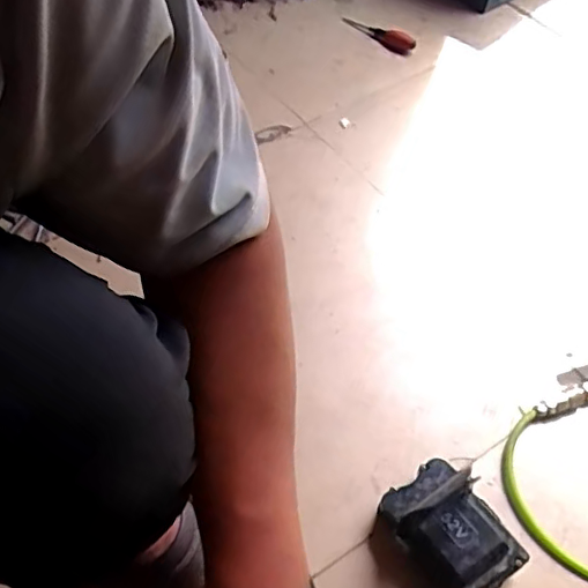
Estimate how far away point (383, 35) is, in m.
1.249
